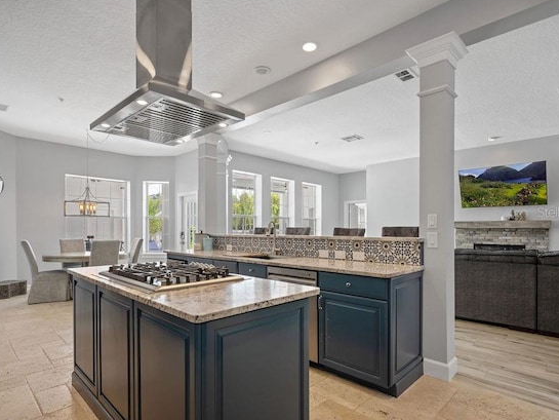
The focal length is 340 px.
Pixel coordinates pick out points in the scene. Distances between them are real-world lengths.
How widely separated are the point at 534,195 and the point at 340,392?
630cm

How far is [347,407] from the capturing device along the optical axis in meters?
2.31

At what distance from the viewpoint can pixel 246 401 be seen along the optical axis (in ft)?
4.74

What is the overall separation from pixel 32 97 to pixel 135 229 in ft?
12.5

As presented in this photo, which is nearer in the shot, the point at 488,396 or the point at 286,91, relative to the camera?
the point at 488,396

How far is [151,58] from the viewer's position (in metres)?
1.82

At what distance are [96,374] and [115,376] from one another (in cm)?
35

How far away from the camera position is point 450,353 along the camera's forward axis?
2742 mm

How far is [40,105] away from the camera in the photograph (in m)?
4.58

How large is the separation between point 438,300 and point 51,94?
486 centimetres

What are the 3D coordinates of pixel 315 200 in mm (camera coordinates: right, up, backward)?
(1046, 268, -10075)

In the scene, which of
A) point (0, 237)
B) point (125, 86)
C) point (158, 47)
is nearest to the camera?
point (158, 47)

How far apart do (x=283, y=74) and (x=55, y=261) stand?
14.4 ft

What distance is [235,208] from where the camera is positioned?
25.4ft

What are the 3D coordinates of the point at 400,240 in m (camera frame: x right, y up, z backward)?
(1.01, -0.26, -2.89)

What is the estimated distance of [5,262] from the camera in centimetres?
585

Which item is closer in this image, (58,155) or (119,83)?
(119,83)

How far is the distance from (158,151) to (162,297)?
6290 mm

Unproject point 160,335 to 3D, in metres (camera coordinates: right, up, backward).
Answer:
(-0.53, -0.55, -1.50)

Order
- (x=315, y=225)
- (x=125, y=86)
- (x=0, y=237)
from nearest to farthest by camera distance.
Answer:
(x=125, y=86) < (x=0, y=237) < (x=315, y=225)

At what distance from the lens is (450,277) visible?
275 cm

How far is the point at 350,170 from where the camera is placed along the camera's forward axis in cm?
1020
